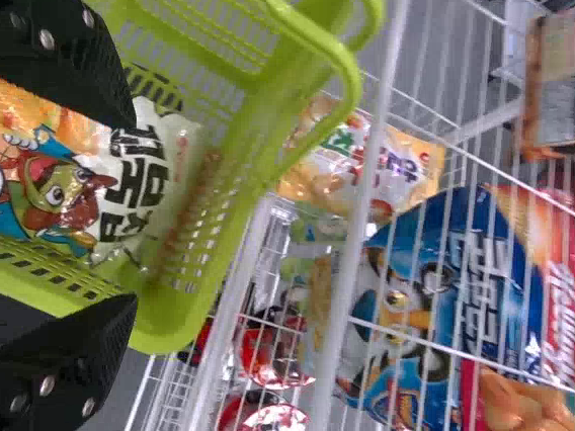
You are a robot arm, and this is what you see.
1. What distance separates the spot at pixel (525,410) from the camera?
~26.3cm
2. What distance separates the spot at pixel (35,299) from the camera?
~26.0cm
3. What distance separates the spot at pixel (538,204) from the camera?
~37.6cm
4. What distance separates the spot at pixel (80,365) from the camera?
~12.4cm
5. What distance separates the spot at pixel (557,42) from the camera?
~36.8cm
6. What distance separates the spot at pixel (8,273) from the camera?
~25.4cm
